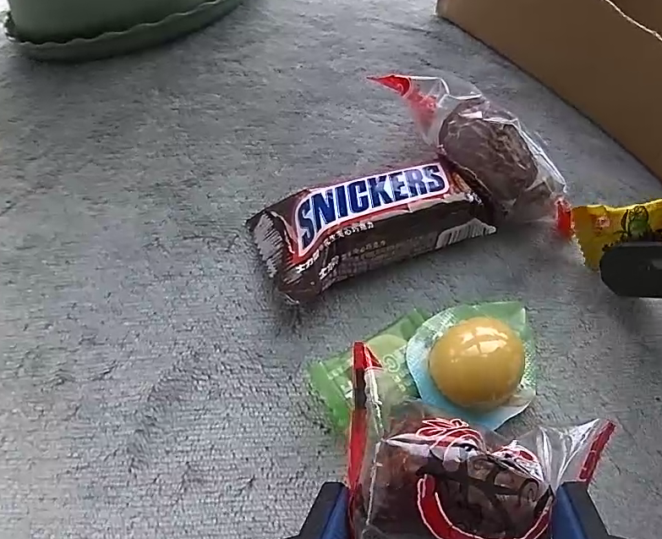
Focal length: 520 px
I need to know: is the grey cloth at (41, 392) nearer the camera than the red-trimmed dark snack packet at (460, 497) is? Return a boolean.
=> False
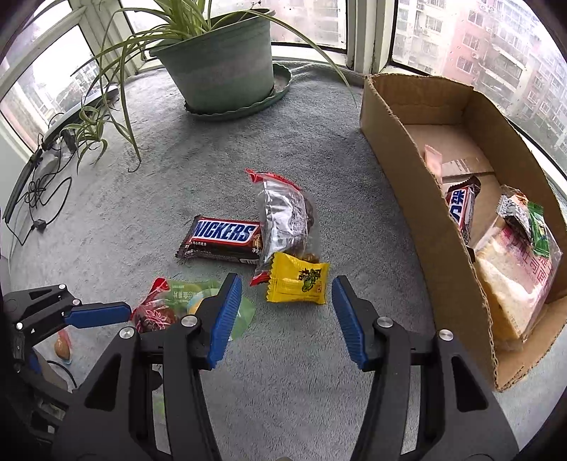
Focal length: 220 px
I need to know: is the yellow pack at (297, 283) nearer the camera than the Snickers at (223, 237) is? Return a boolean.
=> True
